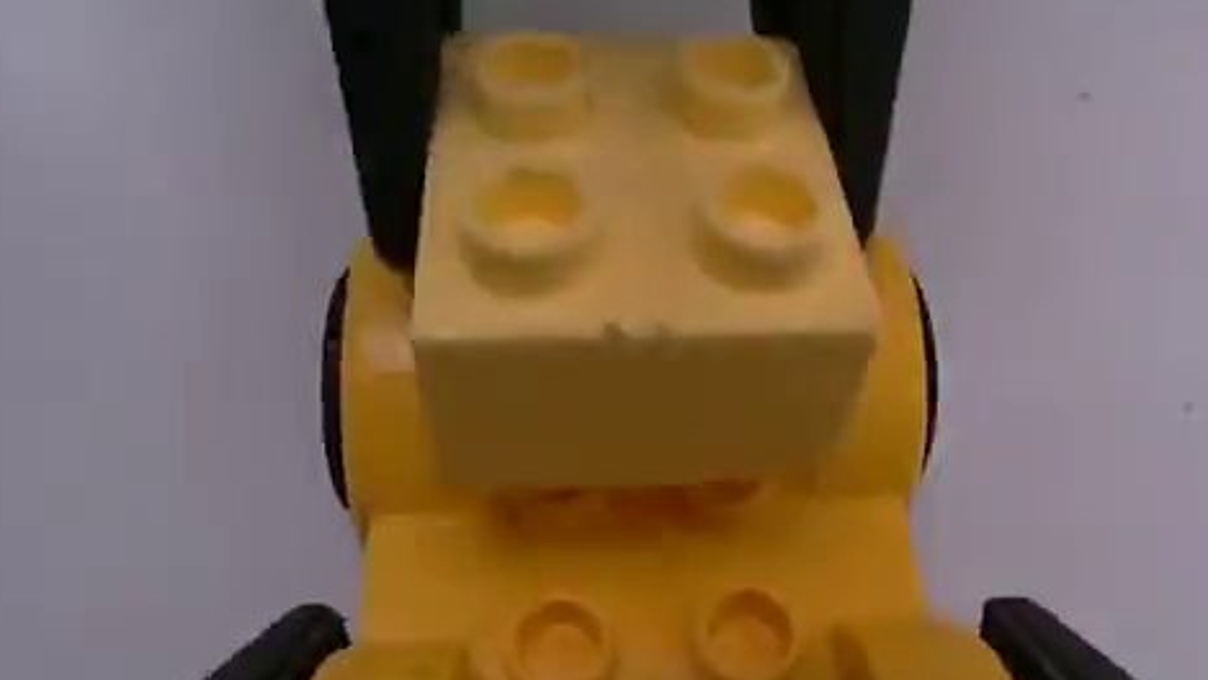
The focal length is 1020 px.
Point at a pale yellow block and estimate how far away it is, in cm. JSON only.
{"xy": [642, 395], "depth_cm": 7.2}
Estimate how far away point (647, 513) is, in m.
0.089
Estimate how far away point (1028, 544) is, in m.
0.120
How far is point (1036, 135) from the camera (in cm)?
16.5
